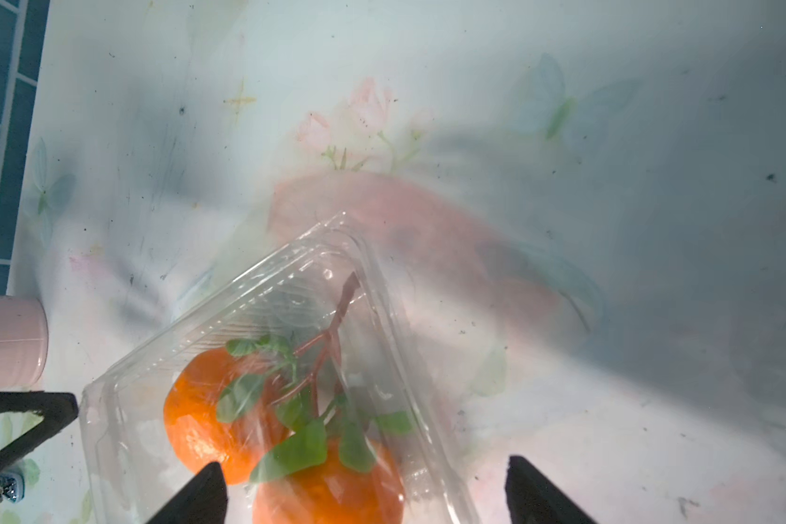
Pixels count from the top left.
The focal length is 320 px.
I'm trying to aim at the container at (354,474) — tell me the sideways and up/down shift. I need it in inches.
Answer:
left 0.1 in and down 1.2 in
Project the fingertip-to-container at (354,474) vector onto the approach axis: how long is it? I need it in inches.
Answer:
0.8 in
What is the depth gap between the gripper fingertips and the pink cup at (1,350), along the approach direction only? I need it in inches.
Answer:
7.2 in
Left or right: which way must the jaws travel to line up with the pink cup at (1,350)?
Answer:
left
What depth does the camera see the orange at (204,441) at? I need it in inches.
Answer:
5.6 in
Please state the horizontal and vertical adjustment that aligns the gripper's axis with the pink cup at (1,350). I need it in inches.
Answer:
left 13.5 in and down 3.7 in
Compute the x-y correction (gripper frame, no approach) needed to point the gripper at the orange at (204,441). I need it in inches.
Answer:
left 2.8 in and down 1.3 in
